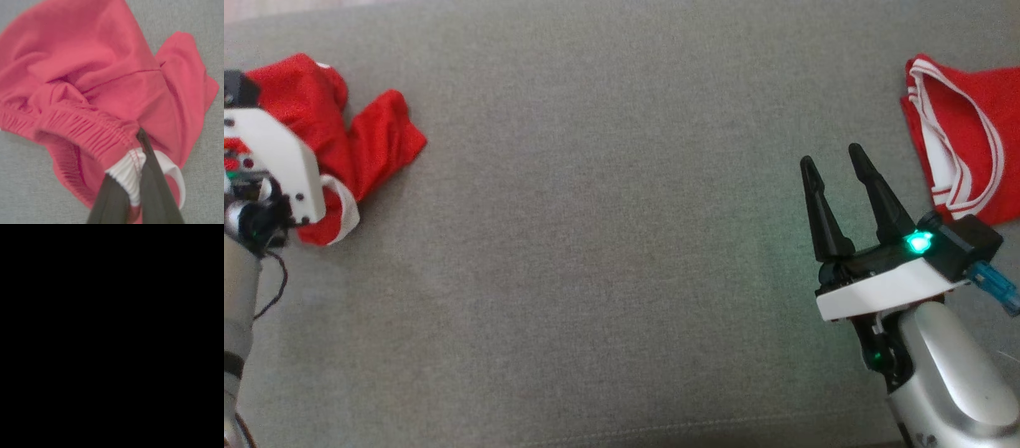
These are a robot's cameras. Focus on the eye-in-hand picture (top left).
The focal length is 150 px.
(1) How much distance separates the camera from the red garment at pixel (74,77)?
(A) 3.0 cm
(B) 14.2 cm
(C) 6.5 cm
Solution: B
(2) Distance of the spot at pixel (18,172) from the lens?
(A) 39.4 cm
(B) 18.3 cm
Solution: B
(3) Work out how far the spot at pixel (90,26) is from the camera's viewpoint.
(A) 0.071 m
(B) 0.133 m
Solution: B
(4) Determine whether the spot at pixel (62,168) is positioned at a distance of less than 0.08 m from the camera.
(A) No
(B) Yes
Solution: A
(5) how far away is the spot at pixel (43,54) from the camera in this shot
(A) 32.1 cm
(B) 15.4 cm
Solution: B
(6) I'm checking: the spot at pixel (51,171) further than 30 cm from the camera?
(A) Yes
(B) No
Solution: B
